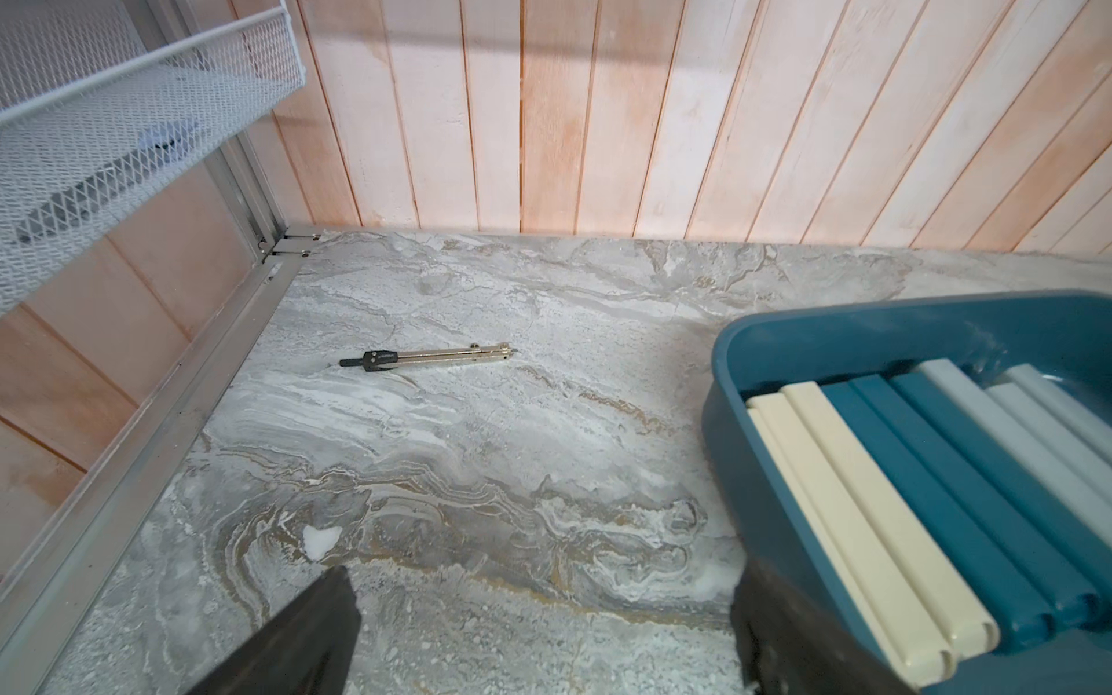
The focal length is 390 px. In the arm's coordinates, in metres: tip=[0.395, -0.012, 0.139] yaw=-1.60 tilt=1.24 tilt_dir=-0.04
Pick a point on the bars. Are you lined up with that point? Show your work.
Bars: pixel (873, 480)
Going straight down, the gripper lands at: (538, 663)
Offset right in the picture ≈ 0.186 m
Offset up in the picture ≈ 0.074 m
Picture right, in the arm's axes = (cos(yaw), sin(yaw)) = (cos(-1.60), sin(-1.60)) = (-0.029, -1.000)
Picture up, in the arm's axes = (-sin(yaw), cos(yaw)) = (1.000, -0.029)
Move = offset right × picture right + offset up × picture up = 0.186 × (-0.029, -1.000) + 0.074 × (1.000, -0.029) = (0.069, -0.188) m
New position = tip + move = (0.395, -0.012) + (0.069, -0.188) = (0.464, -0.200) m
Distance to move = √(0.069² + (-0.188)²) = 0.200 m
Lined up (within 0.02 m)? 0.200 ≥ 0.02, so no
